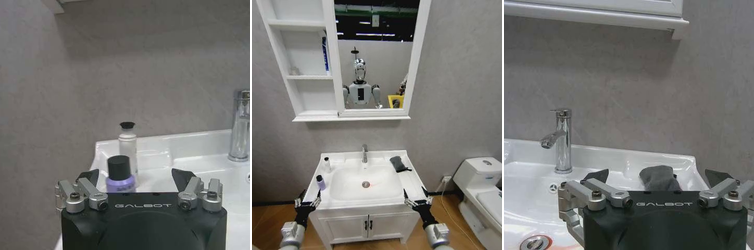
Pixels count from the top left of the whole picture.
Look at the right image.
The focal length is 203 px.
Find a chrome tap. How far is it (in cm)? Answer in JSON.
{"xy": [562, 140], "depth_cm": 56.6}
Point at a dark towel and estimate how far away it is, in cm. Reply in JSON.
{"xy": [659, 179], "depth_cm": 50.2}
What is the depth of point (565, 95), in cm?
63.4
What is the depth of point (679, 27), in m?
0.52
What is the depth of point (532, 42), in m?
0.61
